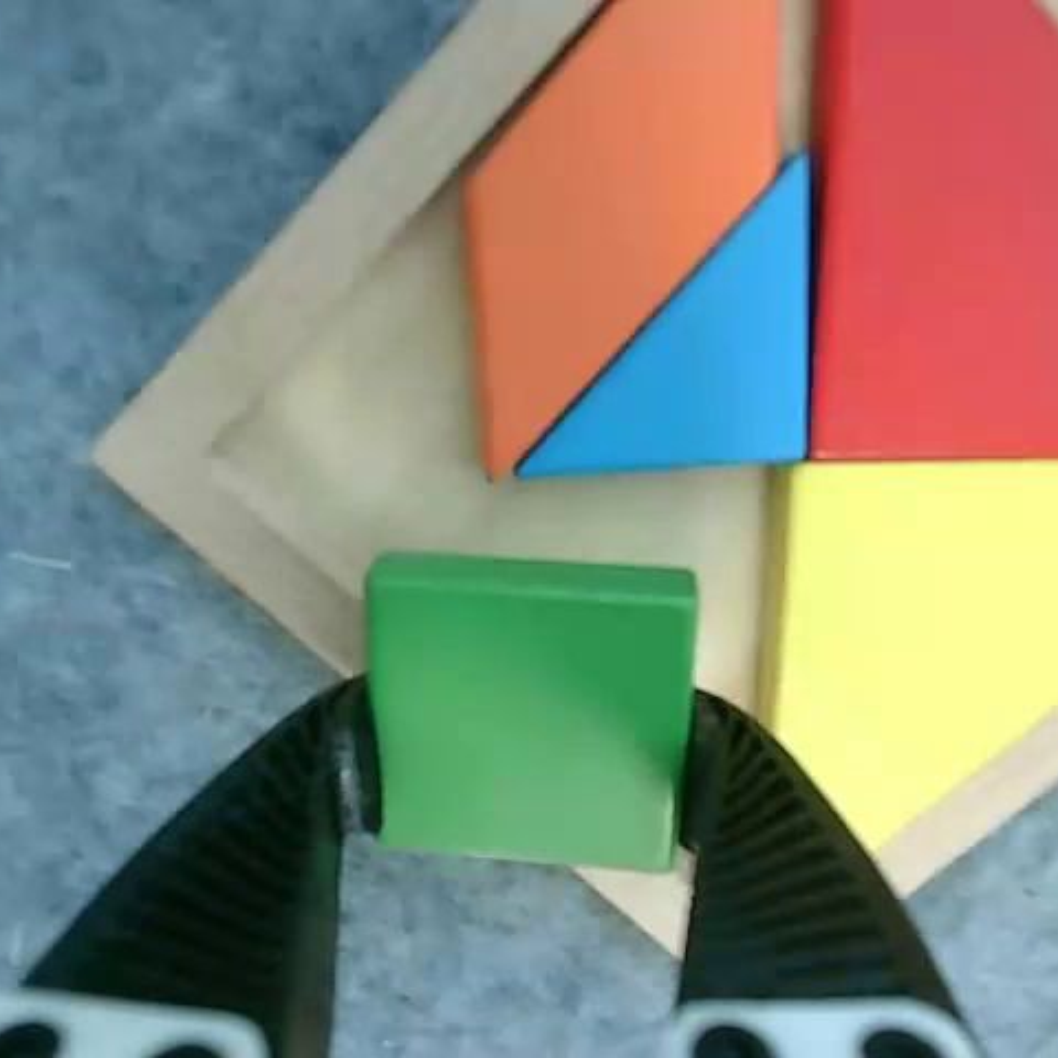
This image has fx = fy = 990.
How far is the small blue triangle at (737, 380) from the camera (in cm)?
11.9
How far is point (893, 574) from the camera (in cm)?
12.5
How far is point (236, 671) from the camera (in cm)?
13.9
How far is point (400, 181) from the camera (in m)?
0.11
